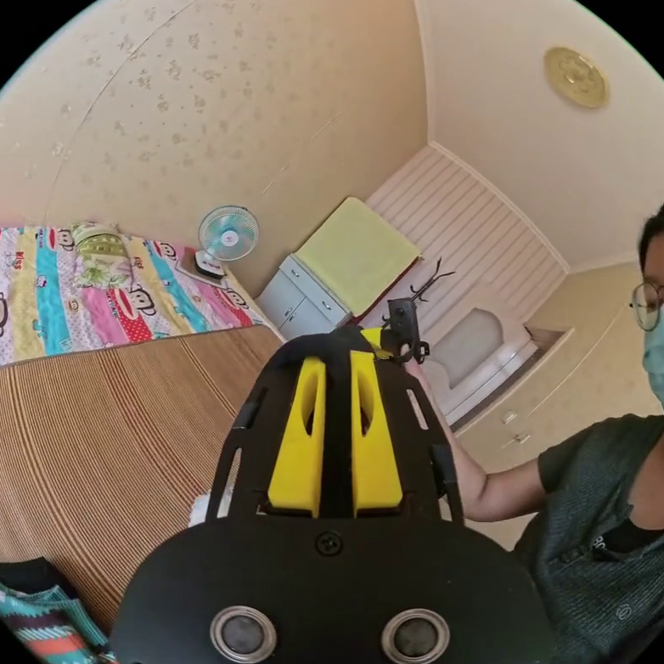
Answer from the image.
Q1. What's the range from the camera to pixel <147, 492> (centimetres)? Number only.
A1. 39.7

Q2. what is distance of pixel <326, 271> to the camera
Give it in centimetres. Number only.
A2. 227.3

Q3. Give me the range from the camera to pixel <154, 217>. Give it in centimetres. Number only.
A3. 110.1

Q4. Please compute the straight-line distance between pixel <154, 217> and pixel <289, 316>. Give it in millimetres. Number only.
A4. 1463

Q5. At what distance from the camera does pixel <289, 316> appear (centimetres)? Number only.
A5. 230.9

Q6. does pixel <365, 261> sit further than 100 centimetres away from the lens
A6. yes

